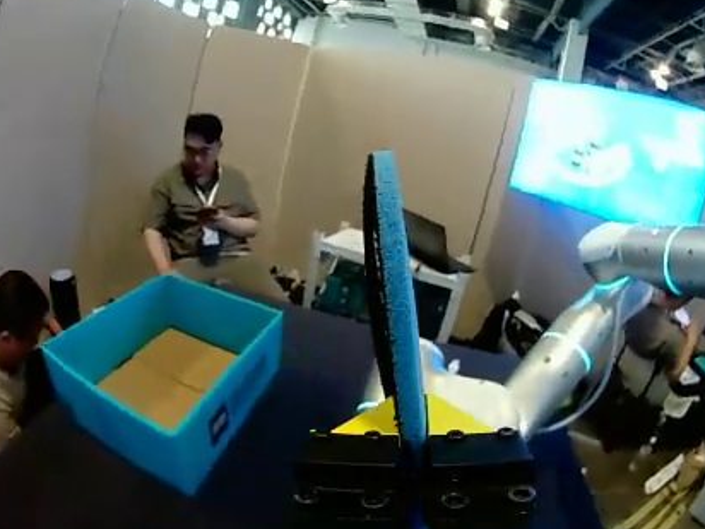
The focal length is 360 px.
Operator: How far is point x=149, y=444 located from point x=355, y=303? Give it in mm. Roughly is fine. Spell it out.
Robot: One thousand five hundred eighty-three millimetres.
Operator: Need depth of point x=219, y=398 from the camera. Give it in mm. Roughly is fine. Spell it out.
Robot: Four hundred sixty-nine millimetres.
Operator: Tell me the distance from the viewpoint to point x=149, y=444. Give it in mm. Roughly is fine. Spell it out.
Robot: Three hundred seventy-seven millimetres.
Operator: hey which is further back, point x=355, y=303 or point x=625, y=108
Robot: Point x=355, y=303.
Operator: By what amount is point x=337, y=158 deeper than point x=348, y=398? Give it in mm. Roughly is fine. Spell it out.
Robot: One thousand seven hundred forty-four millimetres.
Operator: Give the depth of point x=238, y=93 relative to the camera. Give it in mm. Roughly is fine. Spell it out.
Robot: Two thousand one hundred seventy-one millimetres.
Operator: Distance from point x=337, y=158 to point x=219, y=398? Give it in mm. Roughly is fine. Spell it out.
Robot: Two thousand one hundred seventy-five millimetres.
